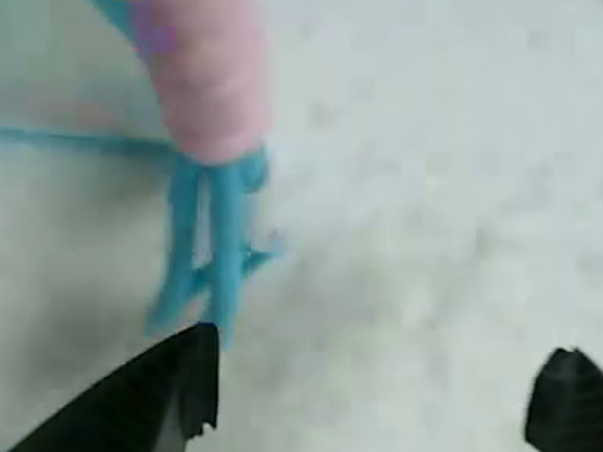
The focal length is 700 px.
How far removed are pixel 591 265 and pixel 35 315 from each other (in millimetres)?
162

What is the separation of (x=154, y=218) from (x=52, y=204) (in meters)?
0.033

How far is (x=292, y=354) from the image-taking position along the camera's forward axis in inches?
7.84

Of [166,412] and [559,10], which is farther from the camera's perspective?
[559,10]

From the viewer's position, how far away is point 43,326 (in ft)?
0.671

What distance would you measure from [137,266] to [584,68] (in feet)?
0.508

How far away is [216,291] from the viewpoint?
0.152m

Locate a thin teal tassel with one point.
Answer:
[210, 243]

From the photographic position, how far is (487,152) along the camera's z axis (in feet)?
0.724

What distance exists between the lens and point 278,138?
0.738 feet

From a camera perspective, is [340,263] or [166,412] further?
[340,263]

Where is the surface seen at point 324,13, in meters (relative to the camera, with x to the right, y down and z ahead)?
(0.008, -0.072, 0.244)

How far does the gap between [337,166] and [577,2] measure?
100 millimetres

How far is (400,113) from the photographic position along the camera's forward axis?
227 mm

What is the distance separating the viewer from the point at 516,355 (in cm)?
19.7

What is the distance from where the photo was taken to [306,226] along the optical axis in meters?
0.214

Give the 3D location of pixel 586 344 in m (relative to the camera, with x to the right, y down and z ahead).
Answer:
(0.078, 0.033, 0.197)
